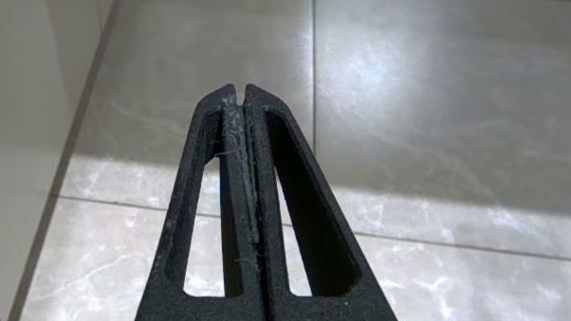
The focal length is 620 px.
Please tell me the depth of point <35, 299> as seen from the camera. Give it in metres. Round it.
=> About 0.78 m.
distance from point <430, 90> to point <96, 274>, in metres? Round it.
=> ~0.66 m
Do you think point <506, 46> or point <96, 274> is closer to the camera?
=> Point <96, 274> is the nearer one.
